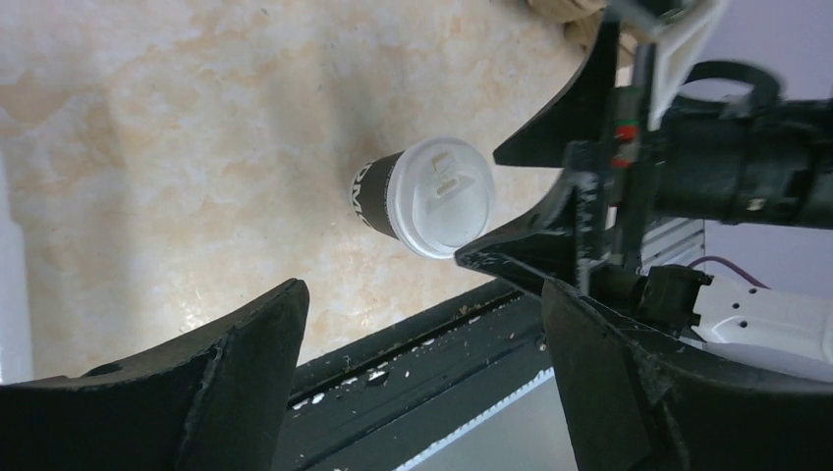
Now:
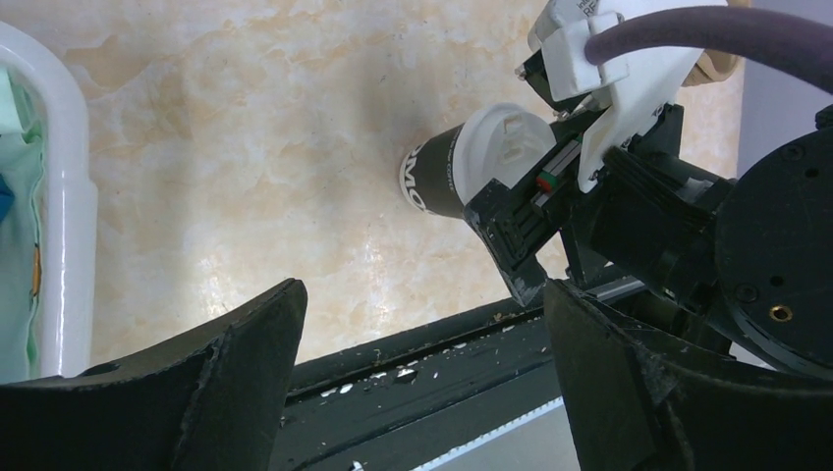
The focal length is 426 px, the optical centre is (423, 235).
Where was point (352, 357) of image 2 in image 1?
[321, 366]
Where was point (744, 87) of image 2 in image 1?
hidden
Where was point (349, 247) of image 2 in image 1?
[304, 258]
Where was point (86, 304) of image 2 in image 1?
[23, 348]
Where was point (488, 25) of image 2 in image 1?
[419, 26]
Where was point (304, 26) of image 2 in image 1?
[231, 43]
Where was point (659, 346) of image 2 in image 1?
on the gripper
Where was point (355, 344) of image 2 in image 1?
[322, 353]
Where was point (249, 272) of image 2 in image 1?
[204, 294]
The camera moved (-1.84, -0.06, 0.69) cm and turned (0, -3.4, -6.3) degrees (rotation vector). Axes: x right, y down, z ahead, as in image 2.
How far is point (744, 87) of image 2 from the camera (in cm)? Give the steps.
Match in image 1: hidden, so can't triangulate
Depth ≈ 63.7 cm
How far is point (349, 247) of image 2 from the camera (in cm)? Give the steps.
Match in image 1: (304, 258)
Lens distortion: small
With the camera's turn undone = (304, 258) rotated by (0, 3.4, 6.3) degrees = (329, 246)
Shift in x = 329 − 349 = -20 px
Pixels from centre = 329 − 423 = -94 px
Depth = (focal length × move right − pixels from centre × move ahead) / shift = (426 × (-1.84) − (-94) × 0.69) / (-20) = (-783.84 − (-64.86)) / (-20) = -718.98 / (-20) = 35.9 cm
